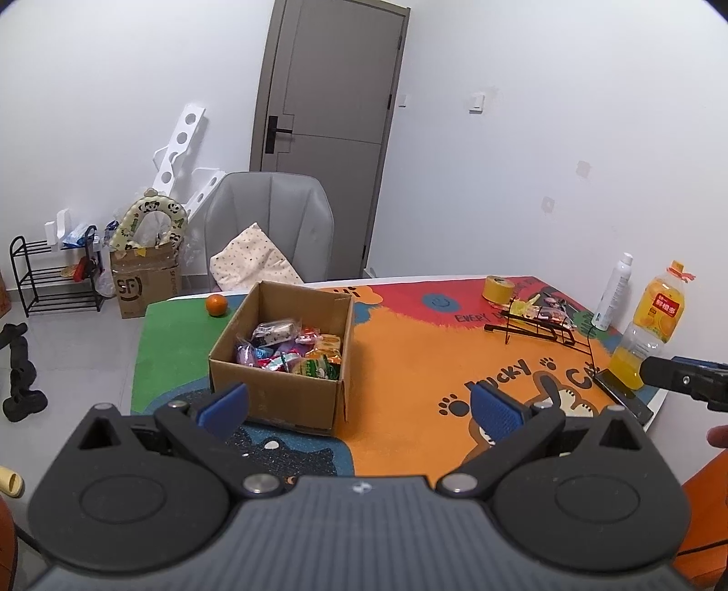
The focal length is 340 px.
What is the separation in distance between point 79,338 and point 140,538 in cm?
202.8

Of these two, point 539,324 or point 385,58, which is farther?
point 385,58

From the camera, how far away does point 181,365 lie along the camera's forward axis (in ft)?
1.51

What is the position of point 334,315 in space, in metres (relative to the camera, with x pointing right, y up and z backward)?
(-0.042, -0.018, -0.535)

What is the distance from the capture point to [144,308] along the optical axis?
1638mm

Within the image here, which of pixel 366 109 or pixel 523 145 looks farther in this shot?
pixel 366 109

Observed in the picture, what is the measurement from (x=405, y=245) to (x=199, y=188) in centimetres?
126.8

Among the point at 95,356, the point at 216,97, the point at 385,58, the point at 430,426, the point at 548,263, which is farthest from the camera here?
the point at 385,58

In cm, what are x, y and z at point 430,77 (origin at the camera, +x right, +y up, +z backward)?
(39.1, 126.9, -156.9)

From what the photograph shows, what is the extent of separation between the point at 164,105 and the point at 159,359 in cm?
171.5

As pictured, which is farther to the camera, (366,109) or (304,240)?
(366,109)

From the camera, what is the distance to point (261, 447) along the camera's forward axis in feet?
1.21

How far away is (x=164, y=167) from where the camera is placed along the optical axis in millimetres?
1507

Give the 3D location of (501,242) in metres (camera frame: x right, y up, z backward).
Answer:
(0.576, 0.251, -1.297)

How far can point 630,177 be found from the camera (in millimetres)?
733

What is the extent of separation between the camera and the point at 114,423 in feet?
0.23

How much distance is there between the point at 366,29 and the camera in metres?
1.61

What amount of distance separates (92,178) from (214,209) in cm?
118.1

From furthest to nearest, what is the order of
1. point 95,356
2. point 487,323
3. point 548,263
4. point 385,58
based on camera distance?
point 385,58
point 95,356
point 548,263
point 487,323

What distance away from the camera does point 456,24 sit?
128.1 cm

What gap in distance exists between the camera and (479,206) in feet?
4.56

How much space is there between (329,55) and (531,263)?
1.66m

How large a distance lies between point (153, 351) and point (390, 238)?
5.978 feet
